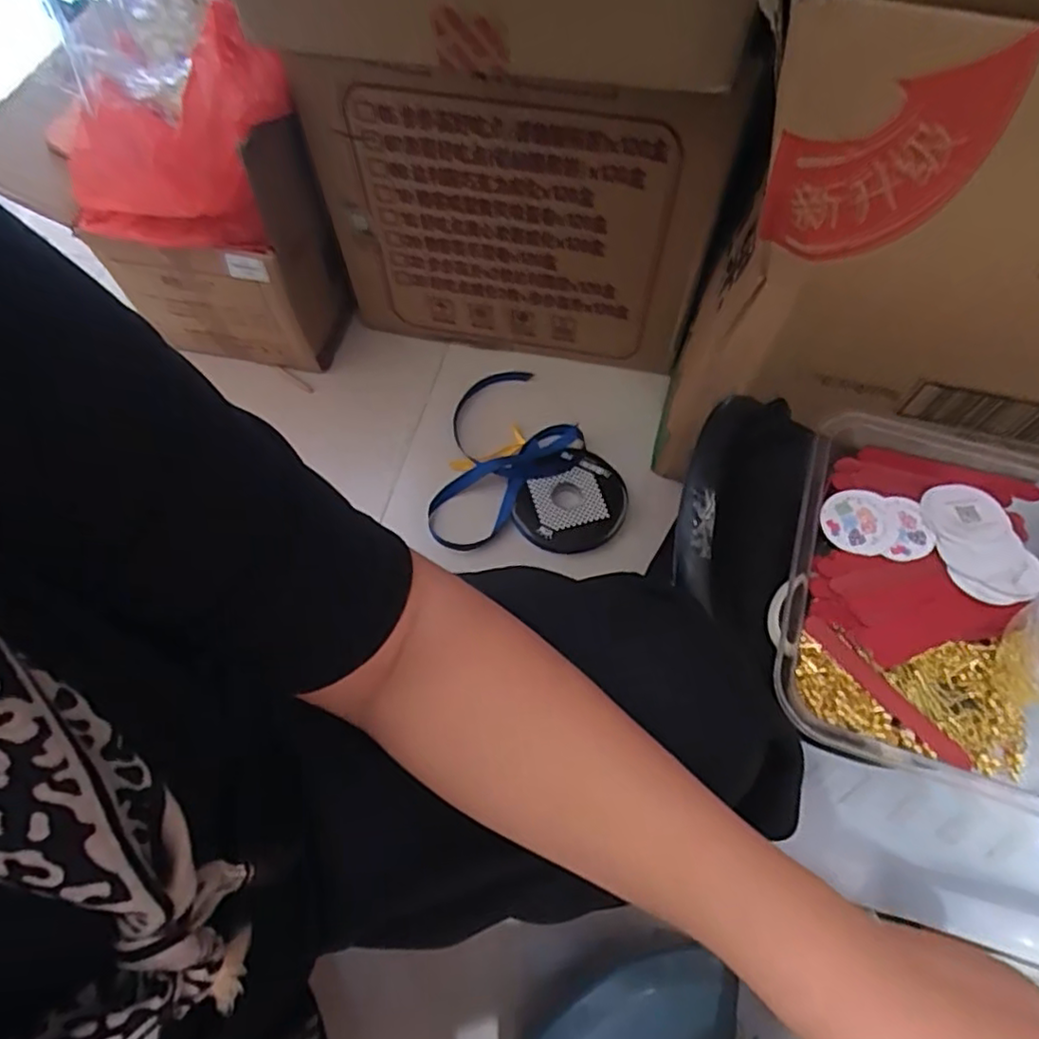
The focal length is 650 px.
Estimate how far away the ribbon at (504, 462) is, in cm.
89.0
